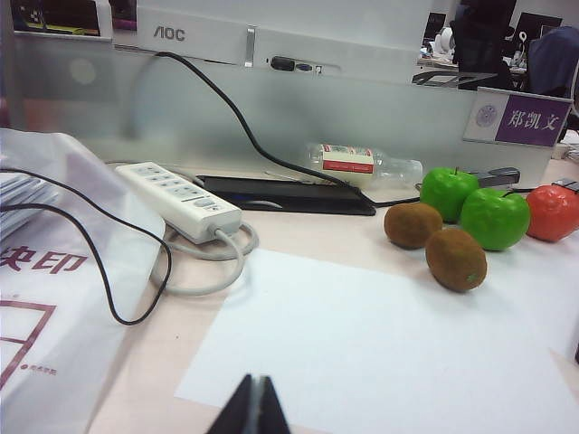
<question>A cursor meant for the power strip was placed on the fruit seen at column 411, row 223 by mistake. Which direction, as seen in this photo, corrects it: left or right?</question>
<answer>left</answer>
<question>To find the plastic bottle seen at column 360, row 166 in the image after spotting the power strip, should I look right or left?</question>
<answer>right</answer>
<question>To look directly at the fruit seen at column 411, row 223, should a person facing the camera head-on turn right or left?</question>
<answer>left</answer>
